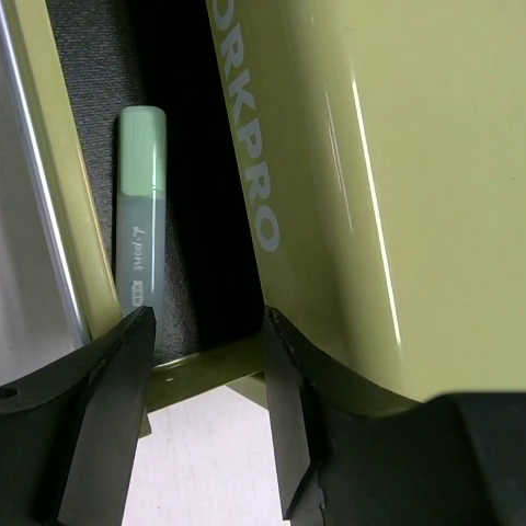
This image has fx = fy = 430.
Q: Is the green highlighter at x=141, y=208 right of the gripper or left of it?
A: Left.
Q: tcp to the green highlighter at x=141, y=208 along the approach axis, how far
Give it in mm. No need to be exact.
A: Around 69 millimeters.
